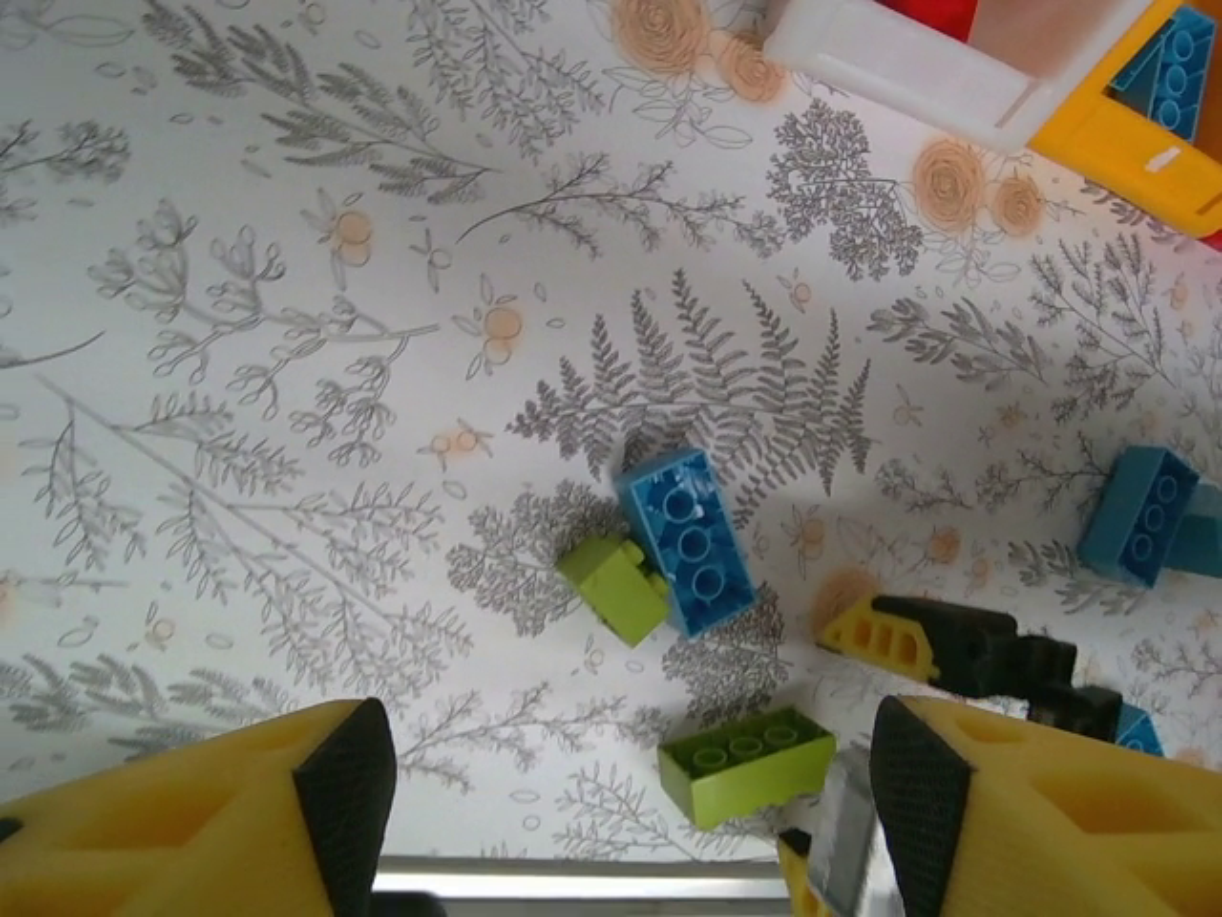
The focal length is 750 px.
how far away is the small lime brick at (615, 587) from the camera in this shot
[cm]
25.4
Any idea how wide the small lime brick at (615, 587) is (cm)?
2.3
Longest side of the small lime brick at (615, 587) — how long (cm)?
3.9
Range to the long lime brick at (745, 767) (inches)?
10.9
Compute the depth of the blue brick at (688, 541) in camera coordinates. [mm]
280
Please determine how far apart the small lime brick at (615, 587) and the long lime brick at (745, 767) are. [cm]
8.9
